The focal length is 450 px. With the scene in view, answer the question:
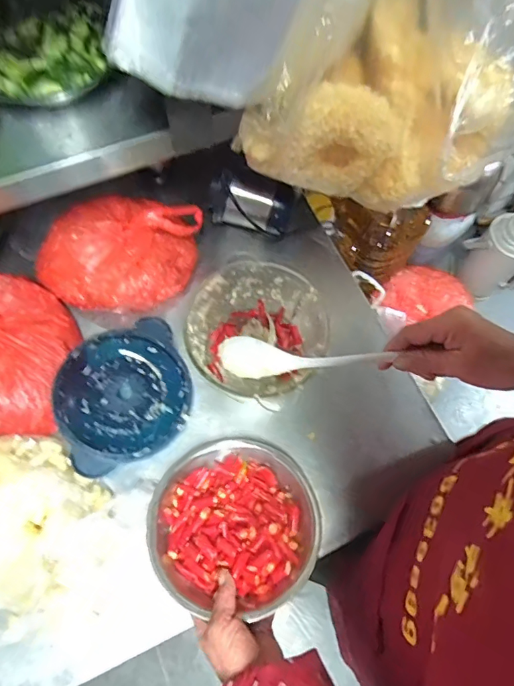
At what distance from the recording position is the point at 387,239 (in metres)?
1.235

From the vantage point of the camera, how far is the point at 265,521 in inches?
20.49

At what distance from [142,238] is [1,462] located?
32.5 centimetres

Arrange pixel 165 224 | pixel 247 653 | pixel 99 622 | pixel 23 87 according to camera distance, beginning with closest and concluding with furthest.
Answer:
pixel 247 653 → pixel 23 87 → pixel 99 622 → pixel 165 224

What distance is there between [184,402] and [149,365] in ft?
0.228

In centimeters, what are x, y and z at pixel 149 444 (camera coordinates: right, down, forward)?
(-13.6, 13.0, 57.5)

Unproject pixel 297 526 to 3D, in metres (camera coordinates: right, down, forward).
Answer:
(0.048, 0.213, 0.527)

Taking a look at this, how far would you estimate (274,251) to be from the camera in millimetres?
702

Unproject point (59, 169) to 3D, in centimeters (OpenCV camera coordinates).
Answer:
(-22.5, -19.8, 51.2)

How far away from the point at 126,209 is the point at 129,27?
1.016 feet

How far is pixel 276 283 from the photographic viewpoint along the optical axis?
59.5 cm

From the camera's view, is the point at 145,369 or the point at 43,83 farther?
the point at 145,369

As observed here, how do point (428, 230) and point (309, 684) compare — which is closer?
point (309, 684)

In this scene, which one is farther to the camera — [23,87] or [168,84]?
[23,87]

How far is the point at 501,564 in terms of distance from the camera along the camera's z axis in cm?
23.1

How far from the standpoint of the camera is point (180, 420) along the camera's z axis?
0.591 meters

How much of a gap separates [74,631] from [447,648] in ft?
1.432

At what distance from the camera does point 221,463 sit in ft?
1.839

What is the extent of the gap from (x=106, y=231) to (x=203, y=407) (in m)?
0.271

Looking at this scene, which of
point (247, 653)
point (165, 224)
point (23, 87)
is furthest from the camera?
point (165, 224)

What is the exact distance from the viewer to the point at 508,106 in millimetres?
447

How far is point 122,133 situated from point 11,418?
14.41 inches

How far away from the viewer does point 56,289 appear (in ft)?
2.028
